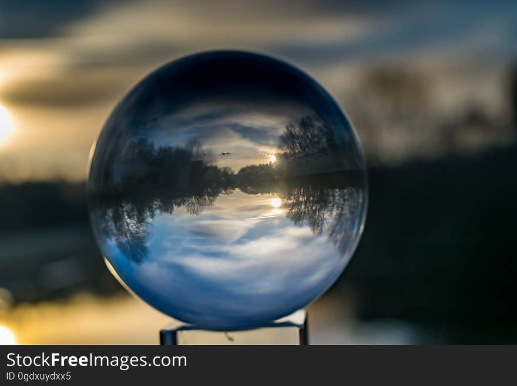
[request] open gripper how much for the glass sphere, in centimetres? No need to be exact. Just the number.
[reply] 8
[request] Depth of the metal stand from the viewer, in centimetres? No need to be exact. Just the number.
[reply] 27
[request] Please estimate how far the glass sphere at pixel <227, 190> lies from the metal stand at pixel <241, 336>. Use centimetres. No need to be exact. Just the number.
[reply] 5
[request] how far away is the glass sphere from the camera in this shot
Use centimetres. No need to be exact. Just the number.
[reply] 25
